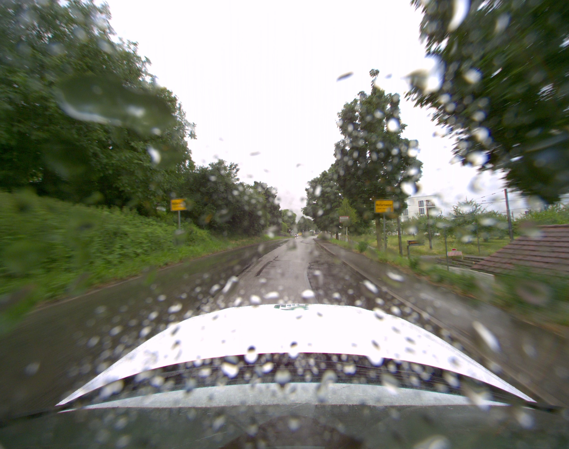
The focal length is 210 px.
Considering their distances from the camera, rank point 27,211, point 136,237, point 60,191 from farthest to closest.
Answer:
1. point 60,191
2. point 136,237
3. point 27,211

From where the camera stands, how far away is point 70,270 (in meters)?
5.50

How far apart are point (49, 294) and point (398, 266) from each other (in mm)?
9044

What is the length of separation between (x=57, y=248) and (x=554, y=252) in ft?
51.4

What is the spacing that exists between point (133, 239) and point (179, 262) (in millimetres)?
1941

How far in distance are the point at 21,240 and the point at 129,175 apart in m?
8.94

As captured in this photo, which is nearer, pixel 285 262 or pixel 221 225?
pixel 285 262

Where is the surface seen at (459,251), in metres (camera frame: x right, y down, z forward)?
(23.44, 3.82, 29.24)

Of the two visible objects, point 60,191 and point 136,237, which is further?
point 60,191

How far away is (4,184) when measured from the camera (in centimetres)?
1037

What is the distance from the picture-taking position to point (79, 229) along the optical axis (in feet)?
19.5

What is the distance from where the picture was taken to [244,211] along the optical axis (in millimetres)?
20383

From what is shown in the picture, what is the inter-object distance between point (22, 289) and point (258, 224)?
82.4 ft

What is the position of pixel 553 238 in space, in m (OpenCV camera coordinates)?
(10.36, 0.58, 8.32)

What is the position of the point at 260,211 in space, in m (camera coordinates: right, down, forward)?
(-3.31, -1.39, 25.34)

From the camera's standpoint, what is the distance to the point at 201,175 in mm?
17142

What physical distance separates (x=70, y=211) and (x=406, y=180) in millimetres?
14881

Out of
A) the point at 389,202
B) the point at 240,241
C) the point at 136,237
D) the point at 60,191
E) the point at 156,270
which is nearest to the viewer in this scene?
the point at 156,270

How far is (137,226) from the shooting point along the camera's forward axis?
9342 millimetres

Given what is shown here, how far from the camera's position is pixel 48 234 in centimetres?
537

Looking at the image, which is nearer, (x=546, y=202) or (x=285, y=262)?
(x=546, y=202)

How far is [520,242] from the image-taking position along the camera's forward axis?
9203 millimetres

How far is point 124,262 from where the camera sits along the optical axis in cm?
709
